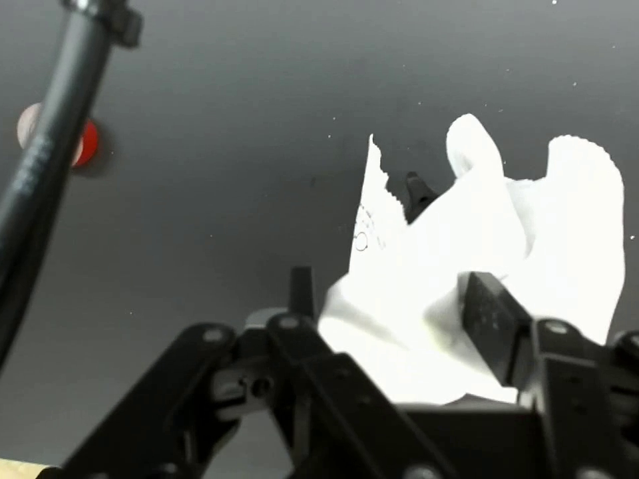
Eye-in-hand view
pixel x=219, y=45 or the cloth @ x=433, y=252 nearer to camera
The cloth @ x=433, y=252 is in front.

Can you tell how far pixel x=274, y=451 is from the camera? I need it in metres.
0.493m, roughly.

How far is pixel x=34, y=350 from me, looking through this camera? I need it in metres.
Around 0.466m.

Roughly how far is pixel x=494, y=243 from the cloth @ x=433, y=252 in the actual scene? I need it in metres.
They're about 0.021m apart.

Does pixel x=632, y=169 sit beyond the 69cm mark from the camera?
No.

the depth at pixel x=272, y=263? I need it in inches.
About 16.7in.

